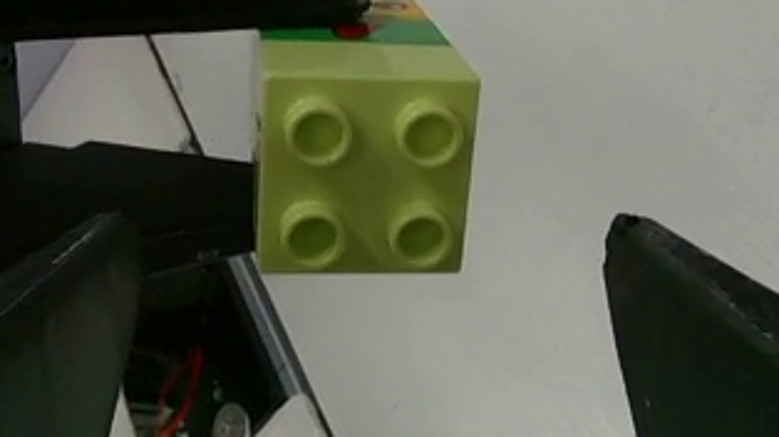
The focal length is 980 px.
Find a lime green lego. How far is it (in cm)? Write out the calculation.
Location: (368, 108)
Opposite edges: (259, 127), (475, 127)
Apparent span = 475 − 259 = 216 px
Actual span ≈ 3.1 cm
Distance from the camera = focal length × actual span / apparent span = 980 × 3.1 / 216 = 14.1 cm
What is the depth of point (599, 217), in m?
0.42
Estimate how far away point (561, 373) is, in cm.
40.7
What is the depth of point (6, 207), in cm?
16.9
